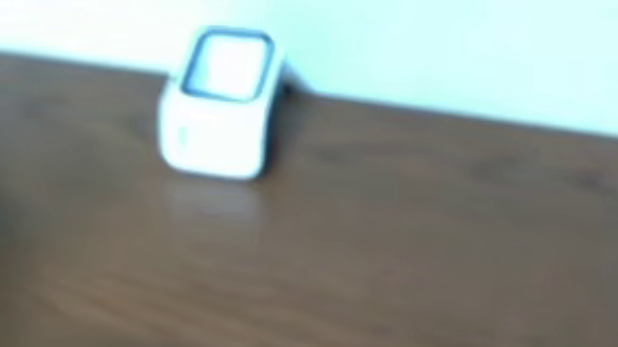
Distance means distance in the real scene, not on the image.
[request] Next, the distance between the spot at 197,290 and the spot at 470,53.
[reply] 34.4 centimeters
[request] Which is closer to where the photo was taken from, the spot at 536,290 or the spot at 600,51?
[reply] The spot at 536,290
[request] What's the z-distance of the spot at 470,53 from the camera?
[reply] 65.6 centimeters
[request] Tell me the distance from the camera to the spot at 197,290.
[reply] 48.3 centimeters
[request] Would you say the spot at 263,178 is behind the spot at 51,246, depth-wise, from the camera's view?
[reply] Yes
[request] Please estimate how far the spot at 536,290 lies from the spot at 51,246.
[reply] 36.2 centimeters
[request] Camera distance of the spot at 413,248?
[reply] 53.1 centimeters
